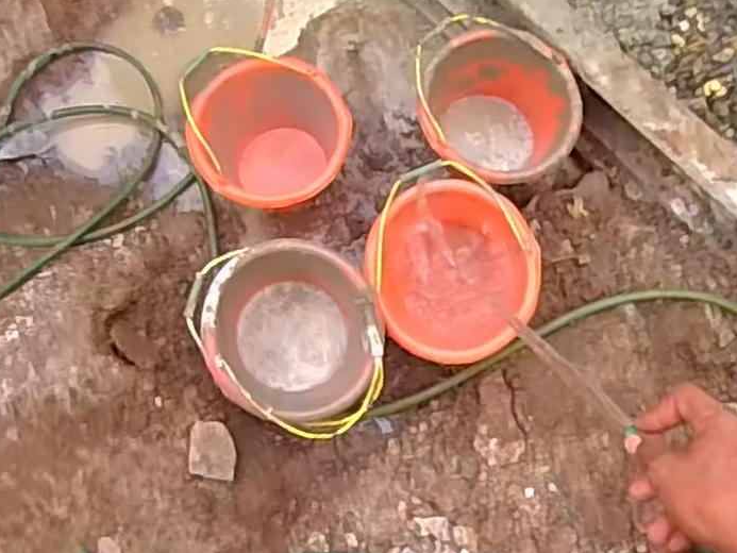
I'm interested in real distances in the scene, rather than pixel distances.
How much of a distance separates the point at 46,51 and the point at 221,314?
824 mm

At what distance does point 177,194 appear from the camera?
1580 mm

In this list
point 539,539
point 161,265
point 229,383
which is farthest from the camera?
point 161,265

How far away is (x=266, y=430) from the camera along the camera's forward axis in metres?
1.39

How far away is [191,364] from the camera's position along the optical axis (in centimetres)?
144.5

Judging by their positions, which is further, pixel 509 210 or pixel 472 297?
pixel 472 297

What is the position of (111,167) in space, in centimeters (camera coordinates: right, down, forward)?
(-55.3, -23.4, 159.8)

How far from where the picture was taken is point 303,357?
1.39 meters

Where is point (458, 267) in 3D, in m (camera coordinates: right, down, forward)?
(0.170, -0.017, 1.434)

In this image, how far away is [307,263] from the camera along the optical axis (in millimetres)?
1286

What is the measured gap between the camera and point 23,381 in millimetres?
1363

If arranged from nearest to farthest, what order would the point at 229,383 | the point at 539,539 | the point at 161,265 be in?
the point at 229,383 < the point at 539,539 < the point at 161,265

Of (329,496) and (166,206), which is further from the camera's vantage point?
(166,206)

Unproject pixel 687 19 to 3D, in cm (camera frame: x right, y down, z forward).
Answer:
(60.9, -49.1, 145.7)

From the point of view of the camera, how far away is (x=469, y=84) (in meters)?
1.54

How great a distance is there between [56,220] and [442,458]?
2.964ft

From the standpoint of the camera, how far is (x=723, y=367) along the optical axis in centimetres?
141.4

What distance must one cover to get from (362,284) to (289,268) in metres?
0.13

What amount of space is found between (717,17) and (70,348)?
1.36m

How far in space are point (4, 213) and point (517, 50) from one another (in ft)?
3.52

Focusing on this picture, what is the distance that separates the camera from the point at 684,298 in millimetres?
1400

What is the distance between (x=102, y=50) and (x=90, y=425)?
2.853 ft

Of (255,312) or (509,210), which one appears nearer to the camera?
(509,210)
